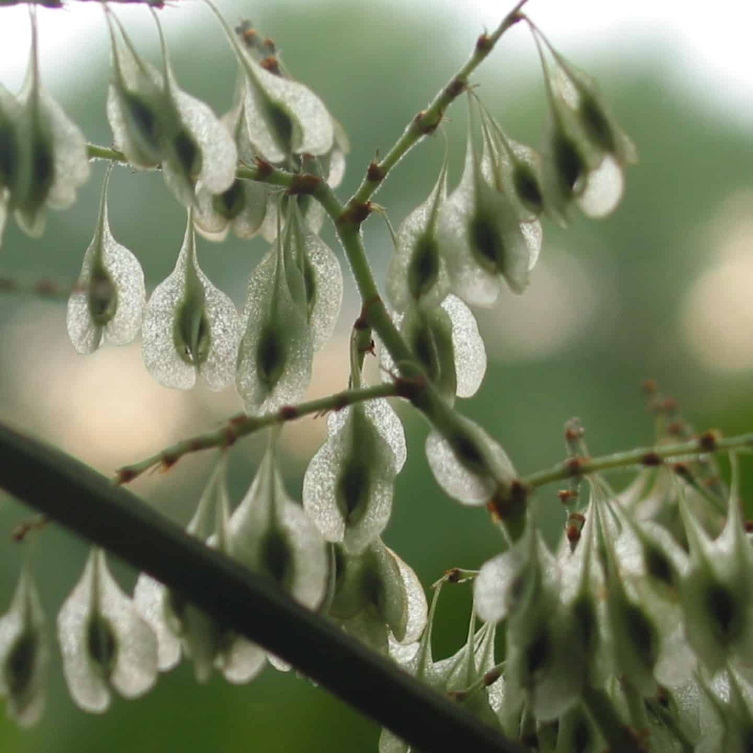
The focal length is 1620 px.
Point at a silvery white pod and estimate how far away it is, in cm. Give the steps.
Pixel: (43, 153)
Endpoints: (34, 13), (41, 232)
Apparent size = √((41 - 34)² + (232 - 13)²) = 219 px
Actual size ≈ 1.2 cm
Depth = focal length × actual size / apparent size = 1620 × 1.2 / 219 = 8.9 cm
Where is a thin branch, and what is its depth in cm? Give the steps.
Pixel: (258, 424)
Endpoints: (117, 471), (404, 381)
Apparent size = √((404 - 117)² + (471 - 381)²) = 301 px
Actual size ≈ 1.6 cm
Depth = focal length × actual size / apparent size = 1620 × 1.6 / 301 = 8.6 cm
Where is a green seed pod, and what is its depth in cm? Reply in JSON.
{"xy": [104, 641], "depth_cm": 9.0}
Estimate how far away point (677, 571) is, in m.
0.091
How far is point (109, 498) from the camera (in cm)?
8.0
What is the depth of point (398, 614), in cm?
10.0
